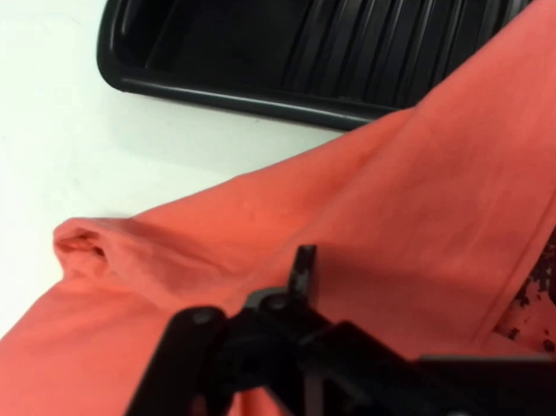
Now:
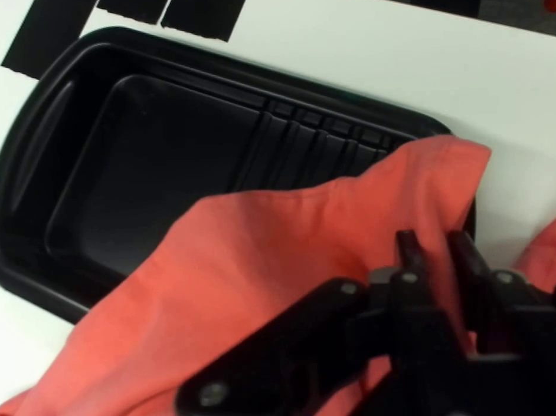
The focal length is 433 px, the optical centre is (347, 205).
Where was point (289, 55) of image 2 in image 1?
out of view
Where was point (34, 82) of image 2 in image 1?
out of view
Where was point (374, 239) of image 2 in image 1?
out of view
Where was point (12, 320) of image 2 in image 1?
[121, 146]
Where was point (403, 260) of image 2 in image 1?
on the gripper
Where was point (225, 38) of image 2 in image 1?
out of view
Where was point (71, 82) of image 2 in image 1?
out of view
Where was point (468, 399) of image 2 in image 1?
on the gripper
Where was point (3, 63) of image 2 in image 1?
out of view
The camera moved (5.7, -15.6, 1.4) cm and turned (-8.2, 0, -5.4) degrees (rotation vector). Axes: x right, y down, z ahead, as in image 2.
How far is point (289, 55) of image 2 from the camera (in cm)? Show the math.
In image 1: out of view, so can't triangulate
Estimated depth ≈ 24.9 cm
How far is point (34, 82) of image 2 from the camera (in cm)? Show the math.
In image 1: out of view, so can't triangulate
Estimated depth ≈ 28.5 cm
